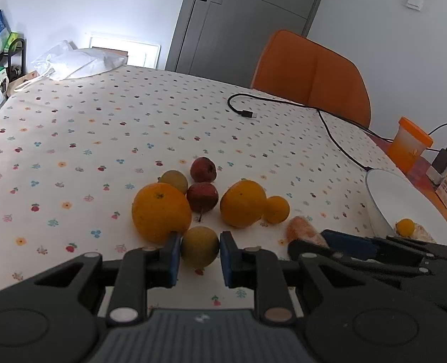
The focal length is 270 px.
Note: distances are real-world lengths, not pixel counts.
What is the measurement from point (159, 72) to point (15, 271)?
1.437ft

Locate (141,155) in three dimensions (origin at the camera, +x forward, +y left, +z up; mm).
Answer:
(250, 81, 26)

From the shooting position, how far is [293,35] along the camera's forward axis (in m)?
0.72

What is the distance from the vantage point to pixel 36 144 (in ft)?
0.68

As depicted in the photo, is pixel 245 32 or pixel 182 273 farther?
pixel 245 32

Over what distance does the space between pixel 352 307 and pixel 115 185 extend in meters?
0.20

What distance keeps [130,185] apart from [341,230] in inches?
8.53

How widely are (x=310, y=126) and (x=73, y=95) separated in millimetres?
416

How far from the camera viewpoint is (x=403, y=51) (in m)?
0.90

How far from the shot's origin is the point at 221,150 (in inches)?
12.05

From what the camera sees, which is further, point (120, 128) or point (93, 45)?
point (93, 45)

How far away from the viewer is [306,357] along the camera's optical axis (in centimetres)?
4.5

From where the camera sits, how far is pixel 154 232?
164mm

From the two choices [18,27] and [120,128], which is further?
[18,27]

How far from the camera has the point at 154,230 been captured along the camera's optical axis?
164 millimetres

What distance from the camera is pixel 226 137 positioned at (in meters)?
0.33

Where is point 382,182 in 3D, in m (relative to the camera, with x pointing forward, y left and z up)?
(0.333, -0.232, -0.003)

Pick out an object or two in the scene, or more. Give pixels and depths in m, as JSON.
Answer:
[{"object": "big orange", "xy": [161, 213], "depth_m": 0.163}, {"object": "tablecloth", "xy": [70, 137], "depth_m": 0.232}, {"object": "small yellow-green fruit", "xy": [200, 246], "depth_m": 0.136}]
